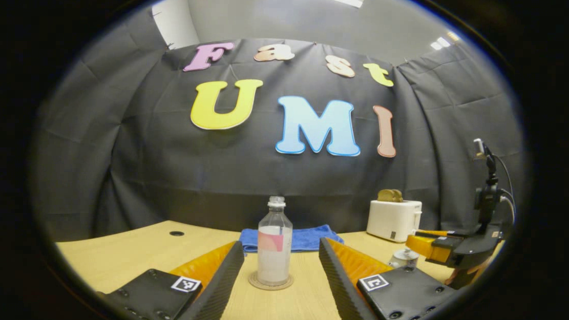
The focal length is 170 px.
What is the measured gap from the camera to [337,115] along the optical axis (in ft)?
2.330

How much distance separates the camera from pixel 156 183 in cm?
56.8

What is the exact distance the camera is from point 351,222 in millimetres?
650

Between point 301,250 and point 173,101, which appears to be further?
point 173,101

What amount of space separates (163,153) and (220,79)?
487mm

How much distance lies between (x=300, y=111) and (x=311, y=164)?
267 mm

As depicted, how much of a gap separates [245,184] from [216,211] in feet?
0.593

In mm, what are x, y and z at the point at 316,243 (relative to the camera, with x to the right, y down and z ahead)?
(112, 322, 482)

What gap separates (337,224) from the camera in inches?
25.35

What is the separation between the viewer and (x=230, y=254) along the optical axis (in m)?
0.100

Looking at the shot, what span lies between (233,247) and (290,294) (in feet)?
0.769

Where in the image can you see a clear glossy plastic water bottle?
(274, 243)

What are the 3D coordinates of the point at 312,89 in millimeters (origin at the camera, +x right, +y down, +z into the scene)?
(140, -392, 731)

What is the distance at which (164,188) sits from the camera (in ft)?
1.896

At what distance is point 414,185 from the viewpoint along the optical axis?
2.371 ft

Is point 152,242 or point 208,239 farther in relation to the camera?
point 208,239

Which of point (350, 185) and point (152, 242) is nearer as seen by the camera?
point (152, 242)

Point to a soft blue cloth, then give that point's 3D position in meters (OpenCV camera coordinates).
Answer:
(302, 238), at (0.068, 0.320, 0.523)

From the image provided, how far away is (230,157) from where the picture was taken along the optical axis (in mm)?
623
